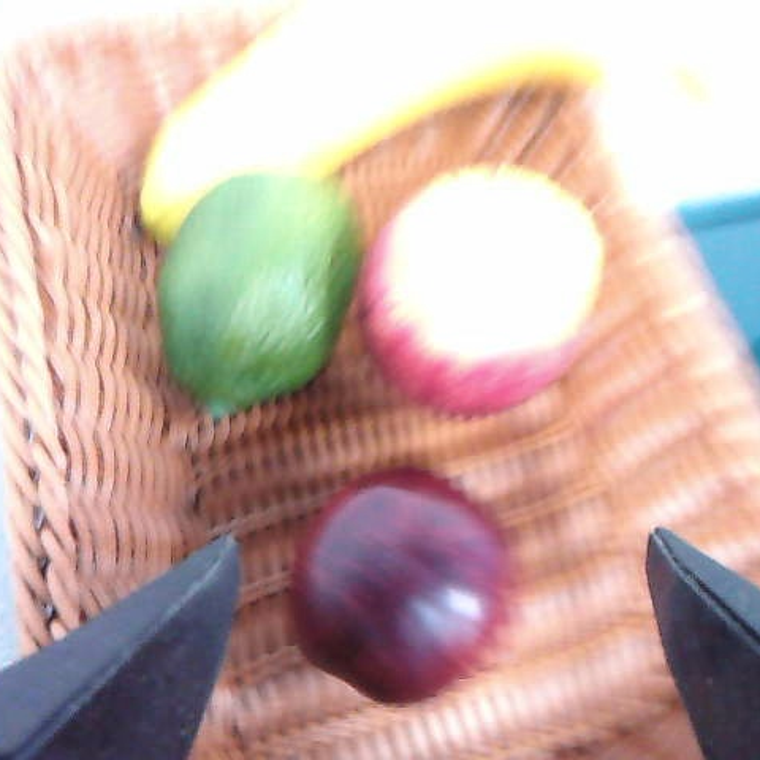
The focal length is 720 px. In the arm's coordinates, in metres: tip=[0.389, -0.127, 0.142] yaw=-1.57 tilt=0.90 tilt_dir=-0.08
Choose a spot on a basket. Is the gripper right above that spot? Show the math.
Basket: pixel (661, 431)
Spot straight below the gripper: (430, 618)
Error right in the image ~ 0.074 m
Error up in the image ~ 0.064 m
Image right, in the arm's axes = (cos(yaw), sin(yaw)) = (cos(-1.57), sin(-1.57)) = (0.001, -1.000)
Image up, in the arm's axes = (-sin(yaw), cos(yaw)) = (1.000, 0.001)
Move = error right * image right + error up * image up = 0.074 * (0.001, -1.000) + 0.064 * (1.000, 0.001) = (0.064, -0.074) m
New position = tip + move = (0.389, -0.127) + (0.064, -0.074) = (0.453, -0.201) m
Distance to move = sqrt(0.064**2 + (-0.074)**2) = 0.098 m
Lined up (within 0.02 m)? 0.098 >= 0.02, so no
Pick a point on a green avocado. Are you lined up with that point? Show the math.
Green avocado: pixel (263, 257)
Spot straight below the gripper: (430, 618)
Error right in the image ~ -0.049 m
Error up in the image ~ 0.099 m
Image right, in the arm's axes = (cos(yaw), sin(yaw)) = (cos(-1.57), sin(-1.57)) = (0.001, -1.000)
Image up, in the arm's axes = (-sin(yaw), cos(yaw)) = (1.000, 0.001)
Move = error right * image right + error up * image up = -0.049 * (0.001, -1.000) + 0.099 * (1.000, 0.001) = (0.099, 0.049) m
New position = tip + move = (0.389, -0.127) + (0.099, 0.049) = (0.488, -0.078) m
Distance to move = sqrt(0.099**2 + 0.049**2) = 0.110 m
Lined up (within 0.02 m)? 0.110 >= 0.02, so no
